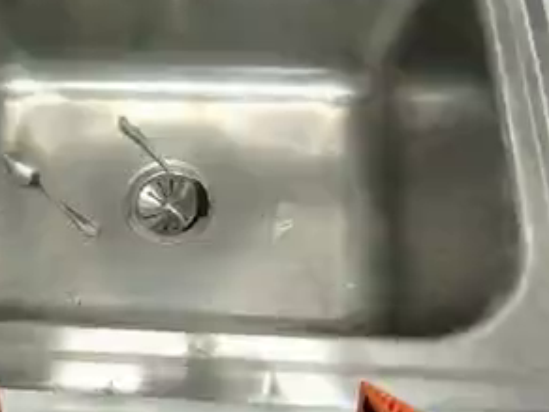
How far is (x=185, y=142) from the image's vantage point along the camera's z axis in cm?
59.9

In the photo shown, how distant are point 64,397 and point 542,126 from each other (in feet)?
1.31

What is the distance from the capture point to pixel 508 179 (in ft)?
1.25

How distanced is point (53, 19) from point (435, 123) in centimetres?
43.9

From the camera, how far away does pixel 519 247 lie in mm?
355

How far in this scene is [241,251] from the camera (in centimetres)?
54.9

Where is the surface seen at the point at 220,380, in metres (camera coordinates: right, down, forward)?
(-0.033, 0.113, 0.279)

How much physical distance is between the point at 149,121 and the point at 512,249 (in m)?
0.43

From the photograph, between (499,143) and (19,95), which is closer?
(499,143)

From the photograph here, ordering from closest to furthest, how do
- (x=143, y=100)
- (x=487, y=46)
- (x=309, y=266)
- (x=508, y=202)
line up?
(x=508, y=202) → (x=487, y=46) → (x=309, y=266) → (x=143, y=100)

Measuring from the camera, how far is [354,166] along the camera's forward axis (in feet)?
2.00

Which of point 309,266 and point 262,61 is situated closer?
point 309,266

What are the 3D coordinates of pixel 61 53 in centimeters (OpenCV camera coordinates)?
(-27.2, -19.5, 57.4)

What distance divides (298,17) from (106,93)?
0.819 feet

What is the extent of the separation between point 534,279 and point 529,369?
0.06 m

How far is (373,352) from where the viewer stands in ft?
1.00

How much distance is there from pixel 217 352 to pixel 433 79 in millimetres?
357

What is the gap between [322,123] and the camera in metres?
0.64

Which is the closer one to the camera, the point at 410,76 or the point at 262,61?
the point at 410,76

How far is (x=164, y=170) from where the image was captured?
1.913 ft

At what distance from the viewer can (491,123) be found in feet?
1.35

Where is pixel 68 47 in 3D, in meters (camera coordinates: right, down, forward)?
(-0.260, -0.200, 0.572)

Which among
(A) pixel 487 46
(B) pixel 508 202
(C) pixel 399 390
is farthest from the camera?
(A) pixel 487 46
